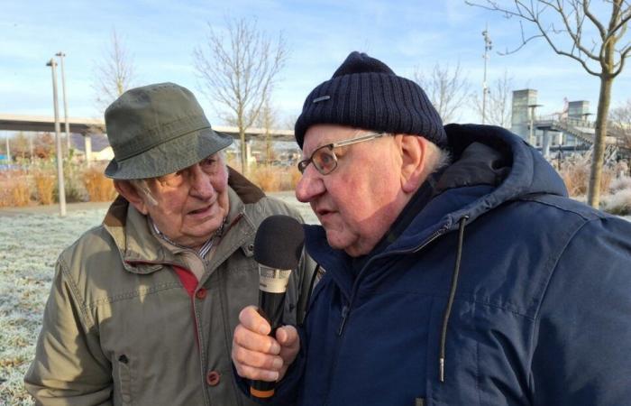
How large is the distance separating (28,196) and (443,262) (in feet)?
57.1

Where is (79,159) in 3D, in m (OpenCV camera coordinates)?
(-11.00, -2.04, 21.14)

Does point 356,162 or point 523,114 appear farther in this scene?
point 523,114

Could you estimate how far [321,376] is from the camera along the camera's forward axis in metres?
1.53

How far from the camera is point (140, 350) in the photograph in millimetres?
1872

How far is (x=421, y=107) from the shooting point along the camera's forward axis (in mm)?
1527

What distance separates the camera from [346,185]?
1.51 m

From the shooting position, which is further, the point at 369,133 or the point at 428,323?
the point at 369,133

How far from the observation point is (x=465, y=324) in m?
1.17

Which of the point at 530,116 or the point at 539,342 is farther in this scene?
the point at 530,116

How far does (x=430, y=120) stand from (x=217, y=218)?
1052mm

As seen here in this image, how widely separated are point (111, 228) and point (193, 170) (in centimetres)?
45

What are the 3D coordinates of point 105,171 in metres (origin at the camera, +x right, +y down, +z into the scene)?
(-0.97, -0.14, 2.09)

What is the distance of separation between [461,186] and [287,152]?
48223 mm

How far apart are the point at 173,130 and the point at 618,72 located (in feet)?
18.6

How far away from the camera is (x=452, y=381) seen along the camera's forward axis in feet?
3.77

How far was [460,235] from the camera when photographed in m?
1.24

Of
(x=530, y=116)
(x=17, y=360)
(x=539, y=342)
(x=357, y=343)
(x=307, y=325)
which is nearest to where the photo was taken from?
(x=539, y=342)

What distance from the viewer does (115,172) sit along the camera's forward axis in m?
2.02

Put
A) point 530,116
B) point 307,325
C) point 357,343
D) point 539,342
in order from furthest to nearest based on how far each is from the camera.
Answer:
point 530,116 → point 307,325 → point 357,343 → point 539,342

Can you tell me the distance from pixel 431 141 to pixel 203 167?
107 cm

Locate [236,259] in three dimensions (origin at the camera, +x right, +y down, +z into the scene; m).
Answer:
(-0.35, 0.25, 2.04)

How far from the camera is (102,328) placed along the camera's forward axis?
6.27ft
